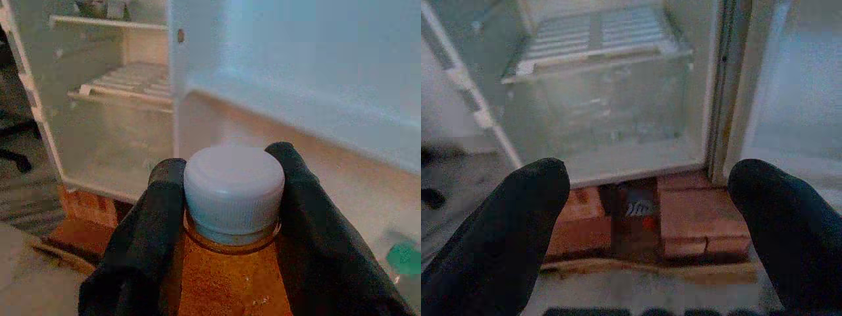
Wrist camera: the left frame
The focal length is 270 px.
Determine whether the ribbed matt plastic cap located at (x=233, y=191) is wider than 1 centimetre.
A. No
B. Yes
B

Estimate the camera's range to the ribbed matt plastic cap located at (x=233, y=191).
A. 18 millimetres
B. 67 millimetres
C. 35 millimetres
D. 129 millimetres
B

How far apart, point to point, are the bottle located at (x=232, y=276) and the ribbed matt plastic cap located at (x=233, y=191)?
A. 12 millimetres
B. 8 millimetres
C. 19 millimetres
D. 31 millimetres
D

